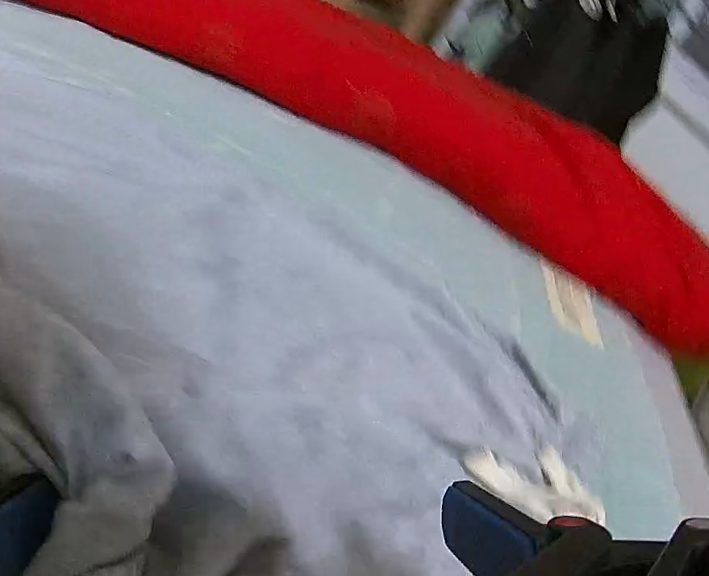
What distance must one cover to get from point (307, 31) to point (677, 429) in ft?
2.006

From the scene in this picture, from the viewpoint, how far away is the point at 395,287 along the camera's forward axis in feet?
1.368

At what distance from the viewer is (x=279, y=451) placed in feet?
0.761

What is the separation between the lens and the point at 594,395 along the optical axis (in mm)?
507

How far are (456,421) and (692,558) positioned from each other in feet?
0.799

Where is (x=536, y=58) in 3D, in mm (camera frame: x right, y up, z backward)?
(470, 576, -1379)

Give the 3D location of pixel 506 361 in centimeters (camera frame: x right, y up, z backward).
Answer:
(10.7, -4.9, -40.7)

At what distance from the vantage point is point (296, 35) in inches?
25.93

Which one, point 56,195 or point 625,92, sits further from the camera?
point 625,92

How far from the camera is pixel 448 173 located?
697mm

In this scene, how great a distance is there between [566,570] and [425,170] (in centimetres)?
65.8

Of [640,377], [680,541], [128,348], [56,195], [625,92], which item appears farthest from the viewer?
[625,92]

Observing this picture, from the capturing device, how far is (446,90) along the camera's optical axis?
0.713 meters

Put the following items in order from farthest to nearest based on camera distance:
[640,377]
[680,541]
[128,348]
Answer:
[640,377], [128,348], [680,541]

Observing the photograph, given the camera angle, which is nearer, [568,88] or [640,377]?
[640,377]

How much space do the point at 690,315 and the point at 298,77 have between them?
1.923 ft

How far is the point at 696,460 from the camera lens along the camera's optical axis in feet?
1.792

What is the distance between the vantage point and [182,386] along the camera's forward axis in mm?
235

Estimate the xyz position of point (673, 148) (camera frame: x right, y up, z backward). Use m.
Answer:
(1.361, 0.606, -2.222)

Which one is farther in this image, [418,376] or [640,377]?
[640,377]

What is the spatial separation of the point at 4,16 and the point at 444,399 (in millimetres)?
616

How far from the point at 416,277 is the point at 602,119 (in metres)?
1.755

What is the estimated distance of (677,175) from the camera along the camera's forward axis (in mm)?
2264
